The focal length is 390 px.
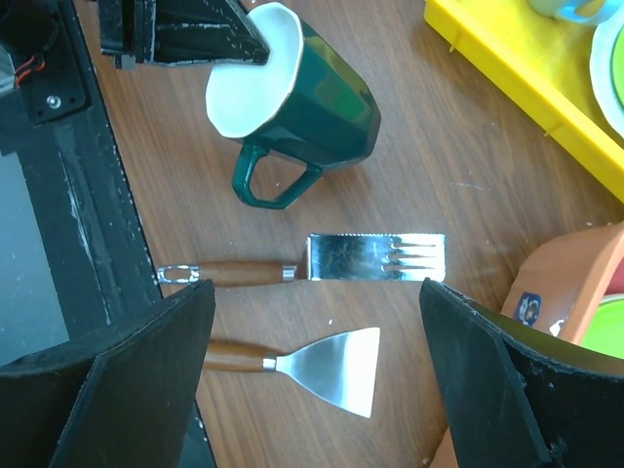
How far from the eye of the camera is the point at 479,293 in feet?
1.23

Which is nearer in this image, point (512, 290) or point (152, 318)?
point (152, 318)

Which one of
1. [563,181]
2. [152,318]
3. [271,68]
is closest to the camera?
[152,318]

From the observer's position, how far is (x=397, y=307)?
0.38 m

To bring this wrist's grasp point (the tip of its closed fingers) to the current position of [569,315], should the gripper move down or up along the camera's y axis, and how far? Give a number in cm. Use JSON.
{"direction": "down", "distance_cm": 2.5}

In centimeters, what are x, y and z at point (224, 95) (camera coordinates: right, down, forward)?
(-6.2, -9.5, 24.9)

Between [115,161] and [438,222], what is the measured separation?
1.148 ft

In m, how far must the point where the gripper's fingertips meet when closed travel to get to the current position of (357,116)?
0.15

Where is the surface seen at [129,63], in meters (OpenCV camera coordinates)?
(-0.101, -0.093, 0.200)

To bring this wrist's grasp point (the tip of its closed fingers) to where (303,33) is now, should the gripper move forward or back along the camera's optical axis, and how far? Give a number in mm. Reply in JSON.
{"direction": "forward", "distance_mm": 58}

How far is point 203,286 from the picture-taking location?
13.6 centimetres

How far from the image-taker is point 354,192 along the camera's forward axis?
391 mm

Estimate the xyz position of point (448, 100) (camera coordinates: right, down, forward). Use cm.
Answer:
(13.0, -14.1, 38.5)

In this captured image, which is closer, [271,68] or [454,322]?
[454,322]

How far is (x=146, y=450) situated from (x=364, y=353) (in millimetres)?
310

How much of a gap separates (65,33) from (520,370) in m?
0.54

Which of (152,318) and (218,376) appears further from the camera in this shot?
(218,376)

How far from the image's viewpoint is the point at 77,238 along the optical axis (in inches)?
16.25

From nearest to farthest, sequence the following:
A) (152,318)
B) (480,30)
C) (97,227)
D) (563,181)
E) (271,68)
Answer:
(152,318) → (271,68) → (480,30) → (563,181) → (97,227)

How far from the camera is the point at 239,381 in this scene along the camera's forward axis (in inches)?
15.54

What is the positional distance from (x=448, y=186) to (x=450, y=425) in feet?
0.99

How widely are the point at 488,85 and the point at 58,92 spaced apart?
18.08 inches

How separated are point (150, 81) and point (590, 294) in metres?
0.45

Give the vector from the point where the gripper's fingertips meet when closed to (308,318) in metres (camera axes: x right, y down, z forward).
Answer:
(-0.010, 0.062, 0.241)

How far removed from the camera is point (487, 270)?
0.38m

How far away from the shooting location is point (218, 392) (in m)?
0.40

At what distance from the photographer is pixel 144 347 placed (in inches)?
3.53
